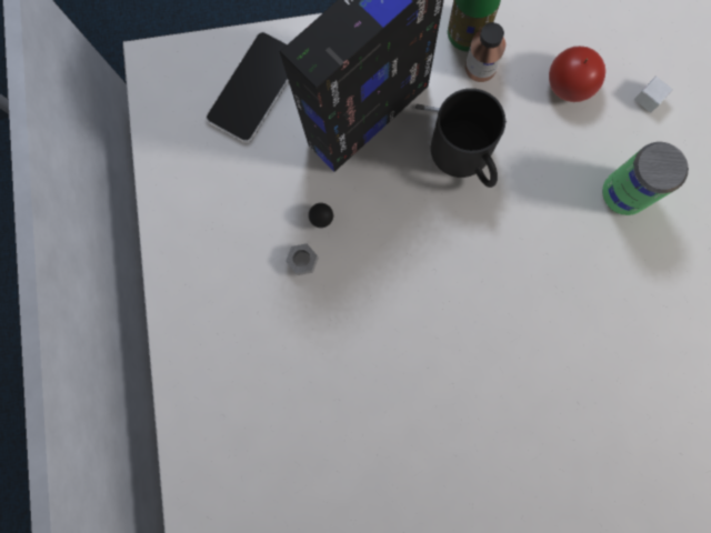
Where along the depth axis is the can near [646, 178], counting from the camera?
A) 1685 mm B) 794 mm
B

Say the depth of pixel [119, 188].
A) 219 mm B) 1028 mm C) 101 mm D) 475 mm
B

Going by depth from the camera, is the phone near [250, 90] the nearer one relative to pixel [298, 107]?
A) No B) Yes
A

For this image, determine the depth of the ball near [320, 215].
A) 890 mm B) 563 mm
A

How far is the block near [653, 94] from where the picture was taken?
A) 190 mm B) 320 mm C) 538 mm D) 905 mm
D

Based on this photo, what's the distance between the ball near [320, 215] and the phone near [250, 90]?
A) 132 mm B) 223 mm
B

How much distance separates the camera from pixel [427, 76]?
A) 904 mm B) 1925 mm
A

